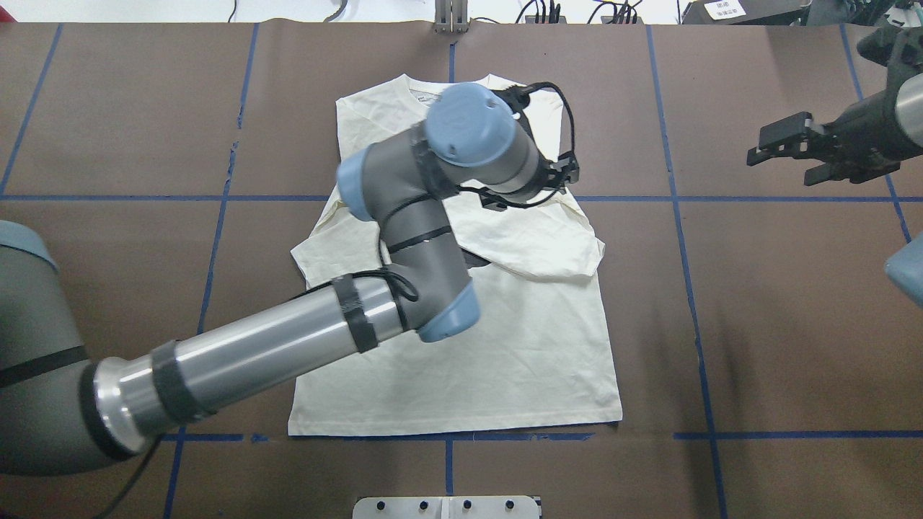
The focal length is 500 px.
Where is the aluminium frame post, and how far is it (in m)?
(451, 16), 0.991 m
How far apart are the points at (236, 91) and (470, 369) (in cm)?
69.7
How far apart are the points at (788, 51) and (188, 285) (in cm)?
122.3
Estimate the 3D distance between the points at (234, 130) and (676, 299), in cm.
84.5
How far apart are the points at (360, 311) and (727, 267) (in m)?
0.66
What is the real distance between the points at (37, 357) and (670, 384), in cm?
78.2
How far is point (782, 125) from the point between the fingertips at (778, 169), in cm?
10.3
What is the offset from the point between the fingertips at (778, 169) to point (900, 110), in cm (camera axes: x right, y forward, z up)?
0.5, -17.7, 2.4
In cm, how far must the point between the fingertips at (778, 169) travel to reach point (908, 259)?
22.3
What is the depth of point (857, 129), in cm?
52.0
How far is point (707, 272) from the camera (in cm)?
85.4
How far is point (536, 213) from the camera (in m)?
0.89
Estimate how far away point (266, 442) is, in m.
0.75
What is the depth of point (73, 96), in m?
0.98
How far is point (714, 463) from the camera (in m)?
0.75
